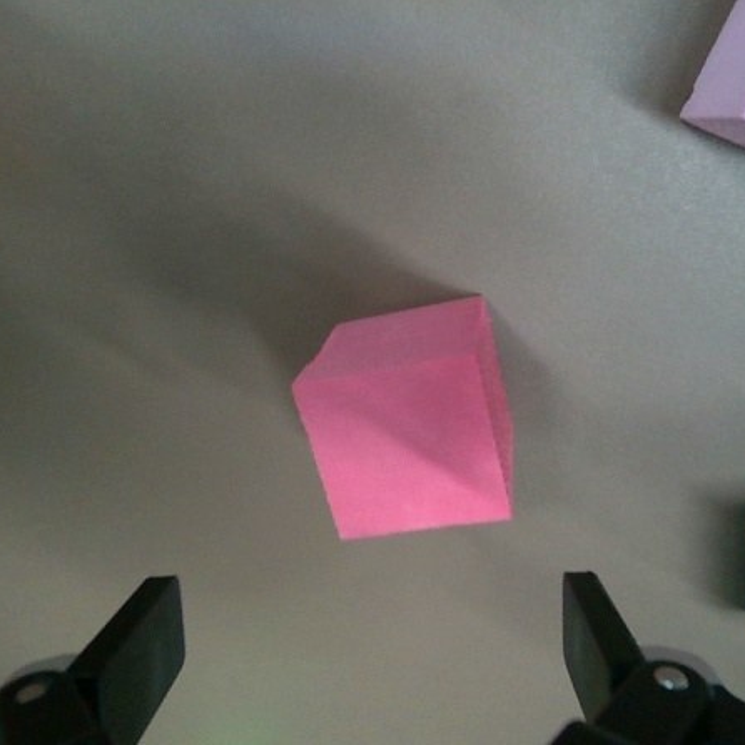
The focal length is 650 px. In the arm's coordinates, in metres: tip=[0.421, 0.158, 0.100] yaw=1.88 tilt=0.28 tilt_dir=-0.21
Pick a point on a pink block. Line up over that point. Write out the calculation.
Pink block: at (403, 406)
Spot straight below the gripper: (400, 485)
Gap right in the picture ≈ 0.002 m
Gap up in the picture ≈ 0.028 m
Picture right, in the arm's axes = (cos(yaw), sin(yaw)) = (cos(1.88), sin(1.88)) = (-0.304, 0.953)
Picture up, in the arm's axes = (-sin(yaw), cos(yaw)) = (-0.953, -0.304)
Move = gap right × picture right + gap up × picture up = 0.002 × (-0.304, 0.953) + 0.028 × (-0.953, -0.304) = (-0.027, -0.007) m
Target = tip + move = (0.421, 0.158) + (-0.027, -0.007) = (0.394, 0.151) m
Length of the move = √((-0.027)² + (-0.007)²) = 0.028 m
Lined up already (within 0.02 m)? 0.028 ≥ 0.02, so no
